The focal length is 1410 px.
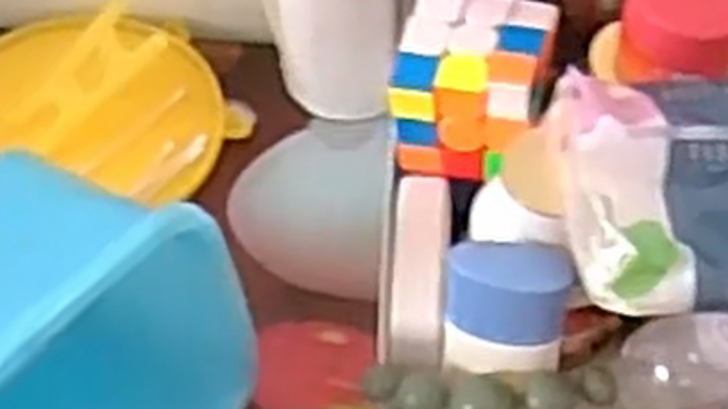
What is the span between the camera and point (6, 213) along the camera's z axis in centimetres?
53.7

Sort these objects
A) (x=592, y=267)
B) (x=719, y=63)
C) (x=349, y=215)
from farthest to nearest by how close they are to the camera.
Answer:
(x=349, y=215) → (x=719, y=63) → (x=592, y=267)

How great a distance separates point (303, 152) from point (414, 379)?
180mm

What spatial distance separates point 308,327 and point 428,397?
116 millimetres

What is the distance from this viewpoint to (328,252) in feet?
2.140

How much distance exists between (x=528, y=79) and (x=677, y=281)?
0.110 m

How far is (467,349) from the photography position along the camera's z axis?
21.51 inches

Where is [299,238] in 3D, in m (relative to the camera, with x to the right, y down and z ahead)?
(-0.029, 0.016, 0.654)

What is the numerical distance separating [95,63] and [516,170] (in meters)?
0.231

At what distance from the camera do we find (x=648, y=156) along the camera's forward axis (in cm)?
47.2

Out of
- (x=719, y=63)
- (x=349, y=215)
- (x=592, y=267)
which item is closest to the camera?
(x=592, y=267)

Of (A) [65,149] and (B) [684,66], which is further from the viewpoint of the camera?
(A) [65,149]

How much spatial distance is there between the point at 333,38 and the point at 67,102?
12.7 centimetres

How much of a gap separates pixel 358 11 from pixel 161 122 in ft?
0.370

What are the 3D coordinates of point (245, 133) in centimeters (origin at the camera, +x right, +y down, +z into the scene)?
(-5.6, -3.4, 68.4)

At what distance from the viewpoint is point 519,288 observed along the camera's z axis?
1.676 ft

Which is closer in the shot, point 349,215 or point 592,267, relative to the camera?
point 592,267

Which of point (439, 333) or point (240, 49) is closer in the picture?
point (439, 333)

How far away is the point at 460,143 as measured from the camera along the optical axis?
0.557 m

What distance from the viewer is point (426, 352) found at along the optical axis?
0.540 metres

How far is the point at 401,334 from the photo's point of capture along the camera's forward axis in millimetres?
538

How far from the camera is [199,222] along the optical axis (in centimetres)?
52.7

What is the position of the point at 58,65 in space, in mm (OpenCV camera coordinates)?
(-140, -64, 675)
